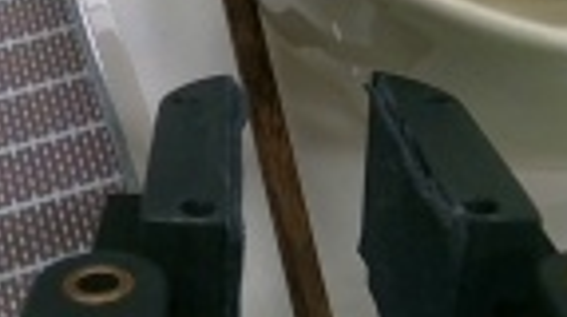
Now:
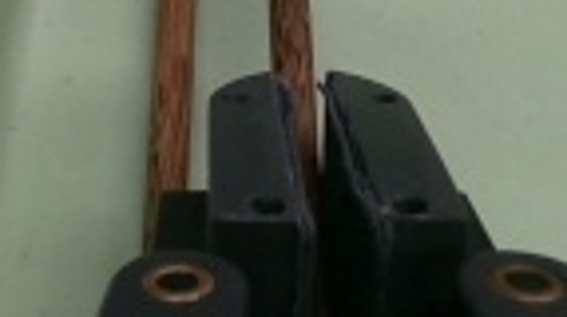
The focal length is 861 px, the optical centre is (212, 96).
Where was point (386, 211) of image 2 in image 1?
on the gripper
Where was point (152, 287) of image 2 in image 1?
on the gripper
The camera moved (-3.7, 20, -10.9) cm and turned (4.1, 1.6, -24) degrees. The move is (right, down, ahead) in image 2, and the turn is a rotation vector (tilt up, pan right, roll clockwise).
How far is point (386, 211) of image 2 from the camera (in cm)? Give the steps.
Same point in image 1: it moves with the camera, so can't triangulate
Estimated depth ≈ 7.6 cm
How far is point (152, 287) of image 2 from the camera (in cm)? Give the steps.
Same point in image 1: it moves with the camera, so can't triangulate
Estimated depth ≈ 7.1 cm
